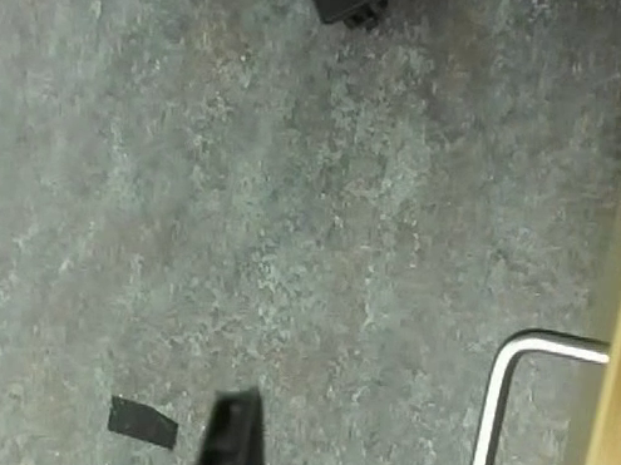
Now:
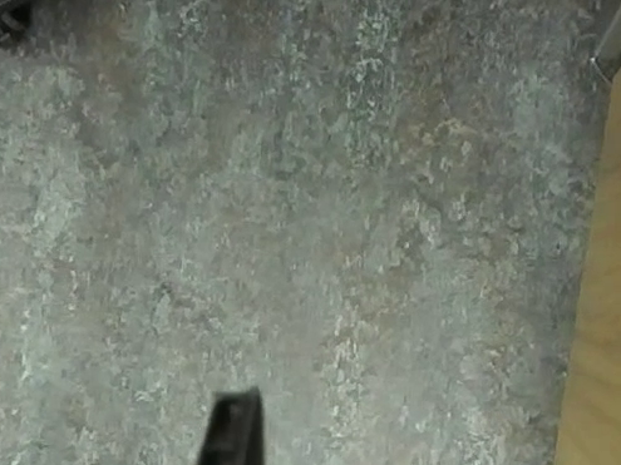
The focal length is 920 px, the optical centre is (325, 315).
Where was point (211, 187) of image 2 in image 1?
[551, 164]
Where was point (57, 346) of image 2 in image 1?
[397, 298]
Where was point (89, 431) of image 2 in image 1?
[424, 374]
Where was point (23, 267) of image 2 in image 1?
[369, 228]
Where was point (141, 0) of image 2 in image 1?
out of view
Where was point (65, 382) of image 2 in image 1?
[404, 331]
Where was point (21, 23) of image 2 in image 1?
[381, 6]
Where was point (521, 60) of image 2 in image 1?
out of view
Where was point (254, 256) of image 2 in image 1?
[587, 229]
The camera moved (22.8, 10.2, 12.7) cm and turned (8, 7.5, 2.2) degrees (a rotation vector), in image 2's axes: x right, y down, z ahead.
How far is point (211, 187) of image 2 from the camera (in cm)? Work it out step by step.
Match in image 1: (551, 164)
Lens distortion: small
Without the rotation = (551, 164) rotated by (-8, -7.5, -2.2) degrees = (421, 290)
Disparity in x = 421 - 211 = 210 px
Pixels from centre = 421 - 325 = 96 px
Depth = (focal length × move right - pixels from centre × move ahead) / disparity = (920 × 22.8 - 96 × 12.7) / 210 = (20976 - 1219.2) / 210 = 19756.8 / 210 = 94.1 cm
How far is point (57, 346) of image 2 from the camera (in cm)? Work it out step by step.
Match in image 1: (397, 298)
Lens distortion: small
Without the rotation = (397, 298) rotated by (-8, -7.5, -2.2) degrees = (278, 427)
Disparity in x = 278 - 57 = 221 px
Pixels from centre = 278 - 325 = -47 px
Depth = (focal length × move right - pixels from centre × move ahead) / disparity = (920 × 22.8 - (-47) × 12.7) / 221 = (20976 - (-596.9)) / 221 = 21572.9 / 221 = 97.6 cm
